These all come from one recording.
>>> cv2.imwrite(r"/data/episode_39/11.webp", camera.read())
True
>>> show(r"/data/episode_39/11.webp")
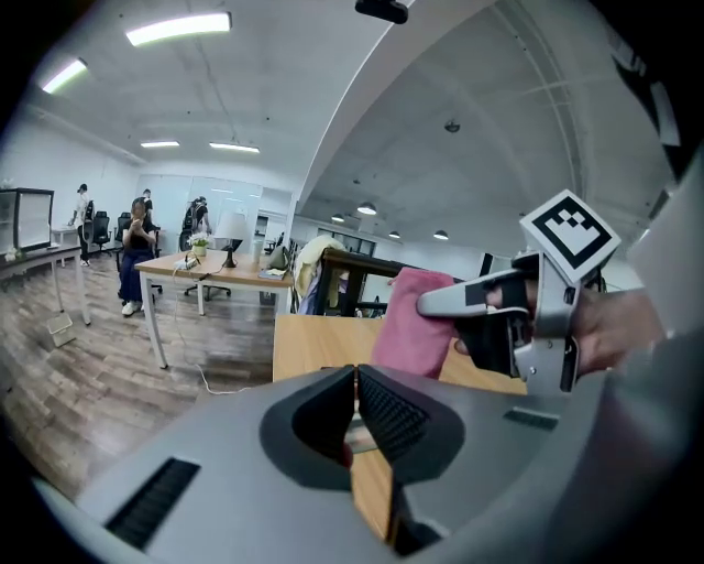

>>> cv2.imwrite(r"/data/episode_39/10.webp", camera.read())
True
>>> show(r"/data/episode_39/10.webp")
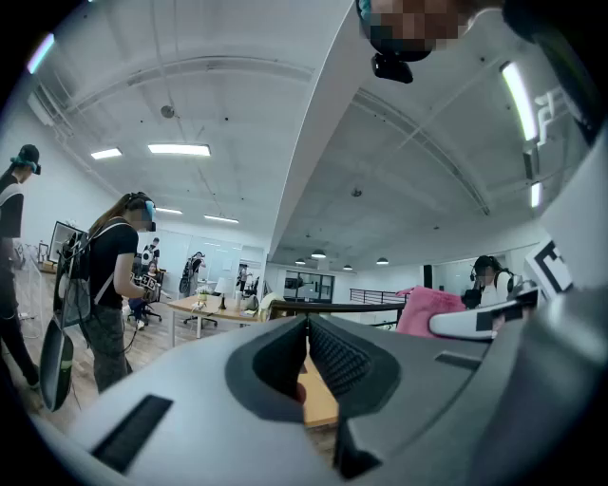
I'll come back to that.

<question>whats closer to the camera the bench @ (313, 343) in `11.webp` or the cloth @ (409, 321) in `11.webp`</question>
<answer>The cloth, by the look of it.</answer>
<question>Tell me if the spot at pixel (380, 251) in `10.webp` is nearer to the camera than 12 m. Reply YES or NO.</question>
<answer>YES</answer>
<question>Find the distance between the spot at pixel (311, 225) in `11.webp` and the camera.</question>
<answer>That's 6.11 m.</answer>
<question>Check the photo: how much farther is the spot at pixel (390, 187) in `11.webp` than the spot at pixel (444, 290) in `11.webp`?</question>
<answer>Around 4.30 m deeper.</answer>
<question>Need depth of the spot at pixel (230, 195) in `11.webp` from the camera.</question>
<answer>Approximately 3.58 m.</answer>
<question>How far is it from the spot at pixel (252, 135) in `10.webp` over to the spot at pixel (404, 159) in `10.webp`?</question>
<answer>About 2.91 m apart.</answer>
